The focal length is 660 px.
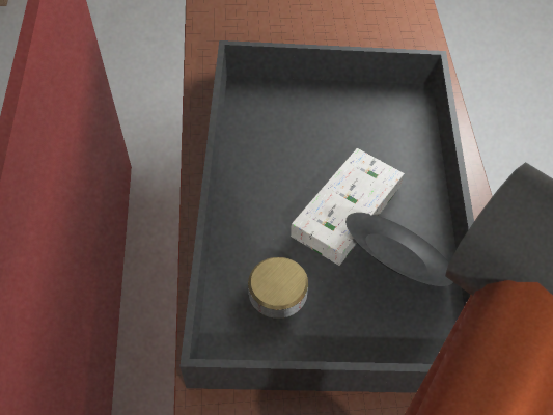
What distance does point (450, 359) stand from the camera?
11.18 inches

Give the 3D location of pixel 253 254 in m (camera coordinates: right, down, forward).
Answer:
(-0.034, 0.071, 0.994)

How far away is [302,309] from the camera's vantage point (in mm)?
941

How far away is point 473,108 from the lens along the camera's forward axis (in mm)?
2066

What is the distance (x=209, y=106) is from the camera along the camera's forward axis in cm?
117.6

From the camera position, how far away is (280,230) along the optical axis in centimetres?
102.0

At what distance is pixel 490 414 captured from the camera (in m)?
0.260

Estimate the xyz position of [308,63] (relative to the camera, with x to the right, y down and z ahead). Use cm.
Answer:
(5.8, -25.7, 118.5)

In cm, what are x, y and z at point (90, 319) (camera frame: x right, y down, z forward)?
(-37.4, 22.6, 134.9)

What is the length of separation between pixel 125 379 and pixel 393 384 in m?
0.873

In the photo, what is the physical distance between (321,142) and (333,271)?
25.4cm

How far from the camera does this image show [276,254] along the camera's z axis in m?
0.994

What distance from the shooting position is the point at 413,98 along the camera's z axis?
1.192 m

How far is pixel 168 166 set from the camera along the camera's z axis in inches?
75.28
